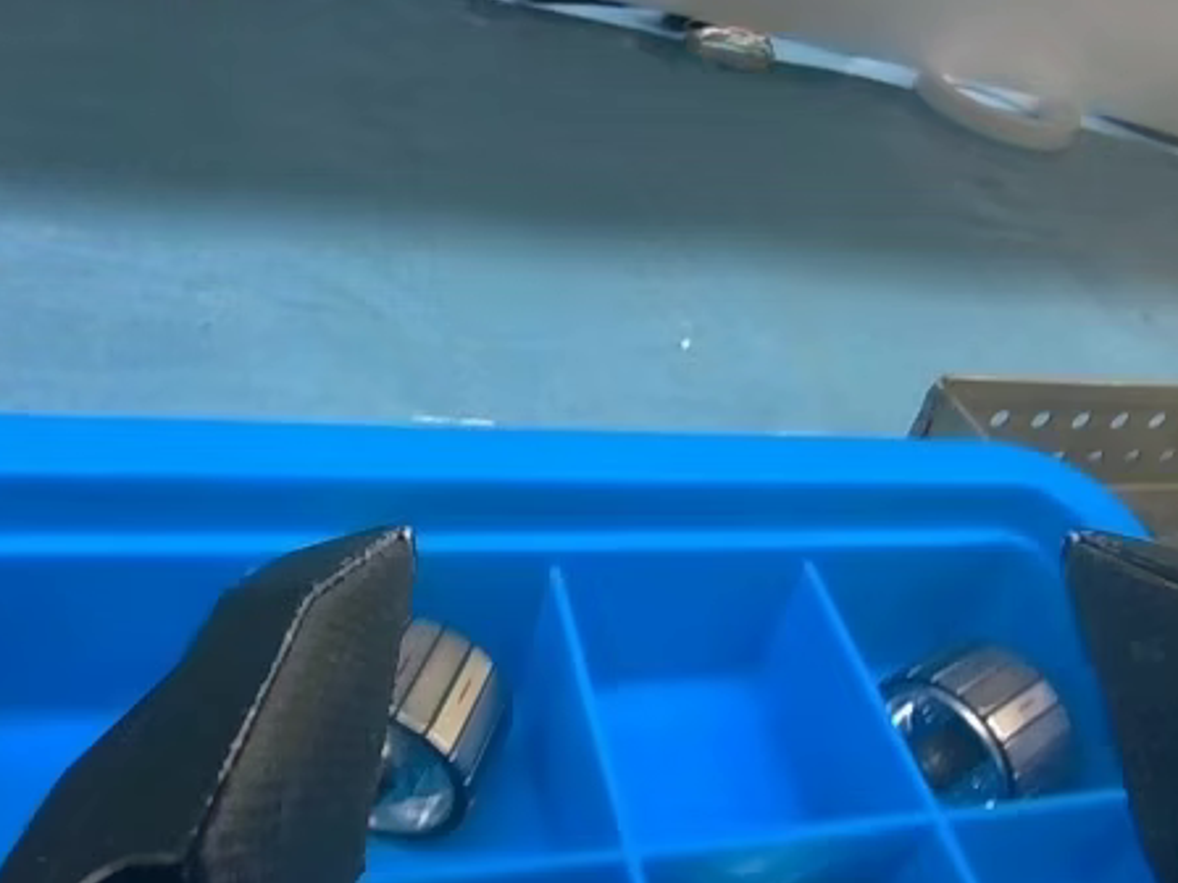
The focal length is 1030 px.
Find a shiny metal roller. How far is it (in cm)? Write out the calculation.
Position in the image: (450, 700)
Opposite edges: (426, 834), (461, 637)
Apparent span = √((461 - 426)² + (834 - 637)²) = 200 px
Actual span ≈ 3.2 cm
Depth = focal length × actual span / apparent span = 1030 × 3.2 / 200 = 16.5 cm
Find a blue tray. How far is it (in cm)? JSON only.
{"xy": [690, 608], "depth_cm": 19.7}
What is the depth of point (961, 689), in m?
0.19
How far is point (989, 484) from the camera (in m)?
0.21
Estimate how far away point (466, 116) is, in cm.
42.0
